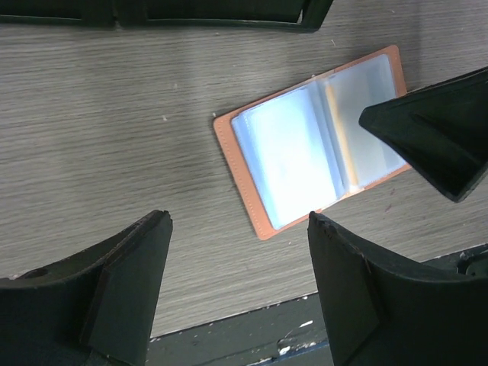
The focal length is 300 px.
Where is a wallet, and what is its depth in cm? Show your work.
Location: (299, 152)
Edges: (302, 82), (349, 195)
Apparent size = √((349 - 302)² + (195 - 82)²) = 122 px
True size ≈ 10.0 cm
Distance = focal length × true size / apparent size = 300 × 10.0 / 122 = 24.6 cm
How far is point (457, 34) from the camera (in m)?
0.248
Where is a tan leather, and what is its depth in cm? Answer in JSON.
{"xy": [223, 126], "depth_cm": 21.3}
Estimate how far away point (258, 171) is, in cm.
22.5
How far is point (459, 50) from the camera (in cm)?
25.2
